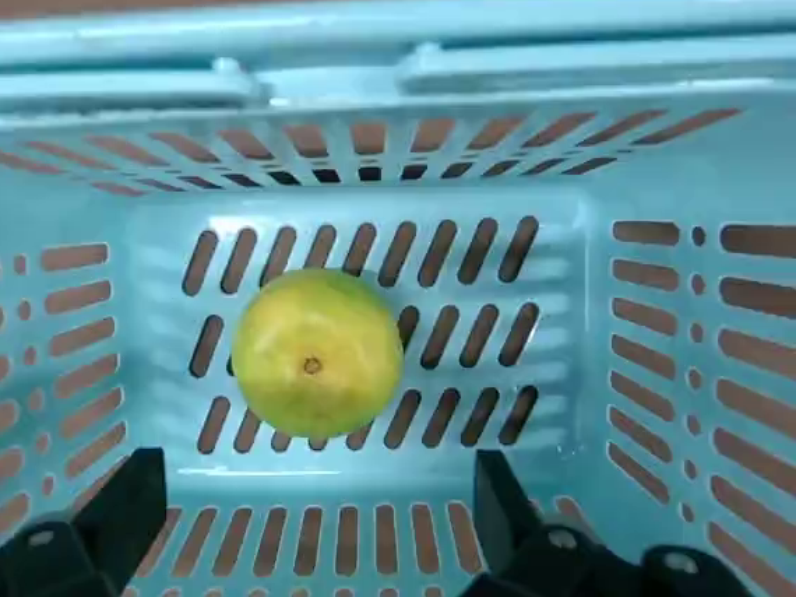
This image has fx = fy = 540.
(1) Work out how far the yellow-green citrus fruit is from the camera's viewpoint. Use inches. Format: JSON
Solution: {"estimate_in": 9.4}
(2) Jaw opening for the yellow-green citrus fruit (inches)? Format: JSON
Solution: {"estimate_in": 3.0}
